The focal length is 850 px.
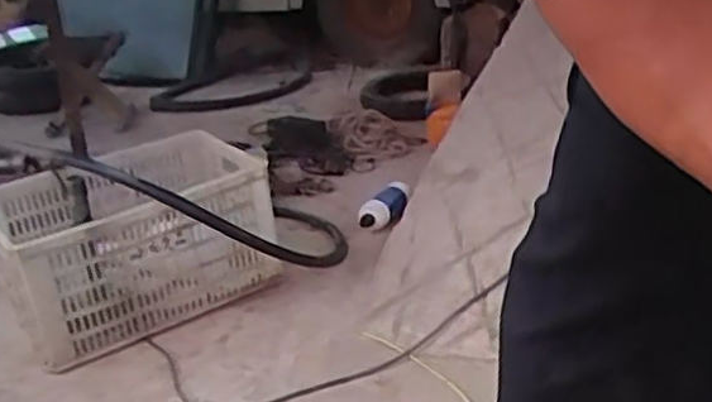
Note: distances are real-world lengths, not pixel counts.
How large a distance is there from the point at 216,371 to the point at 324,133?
110.7 centimetres

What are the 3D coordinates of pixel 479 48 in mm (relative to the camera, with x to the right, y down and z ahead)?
(407, -500, 2777)

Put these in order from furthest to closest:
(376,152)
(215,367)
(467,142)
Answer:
(376,152) → (467,142) → (215,367)

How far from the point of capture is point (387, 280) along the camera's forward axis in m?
1.499

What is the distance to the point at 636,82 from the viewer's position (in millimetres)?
393

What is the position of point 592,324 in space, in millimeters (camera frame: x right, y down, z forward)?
(143, 75, 510)

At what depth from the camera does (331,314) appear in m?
1.427

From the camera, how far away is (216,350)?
1.370 meters

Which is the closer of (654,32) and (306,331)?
(654,32)

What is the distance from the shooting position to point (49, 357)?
4.367 ft

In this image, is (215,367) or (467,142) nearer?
(215,367)

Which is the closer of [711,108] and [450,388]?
[711,108]

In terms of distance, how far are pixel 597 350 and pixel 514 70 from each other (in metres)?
1.543

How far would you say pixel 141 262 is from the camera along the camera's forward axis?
1377mm

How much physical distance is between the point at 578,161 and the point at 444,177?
3.997 feet

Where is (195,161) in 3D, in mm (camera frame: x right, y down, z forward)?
(-316, -78, 1673)

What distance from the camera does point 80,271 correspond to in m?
1.328

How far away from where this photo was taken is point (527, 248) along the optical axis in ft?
1.823

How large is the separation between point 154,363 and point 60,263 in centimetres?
21.2

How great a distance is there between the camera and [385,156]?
86.15 inches

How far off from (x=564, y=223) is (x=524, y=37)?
1.692 m

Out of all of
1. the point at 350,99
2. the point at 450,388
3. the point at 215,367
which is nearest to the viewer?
the point at 450,388

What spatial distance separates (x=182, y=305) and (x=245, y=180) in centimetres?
23.4
